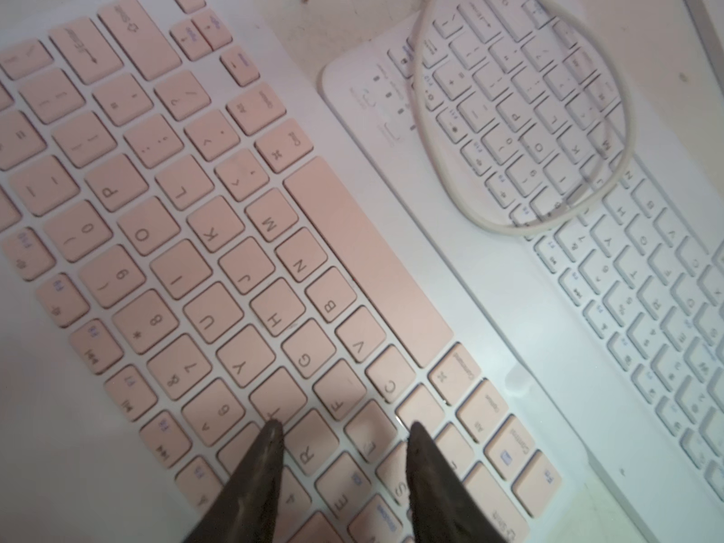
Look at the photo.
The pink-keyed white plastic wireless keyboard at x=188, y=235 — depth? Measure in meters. 0.097 m
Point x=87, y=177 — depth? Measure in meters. 0.091 m
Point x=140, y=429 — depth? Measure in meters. 0.084 m
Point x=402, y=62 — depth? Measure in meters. 0.130 m
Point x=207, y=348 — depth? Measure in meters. 0.092 m
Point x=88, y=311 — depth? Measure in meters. 0.086 m
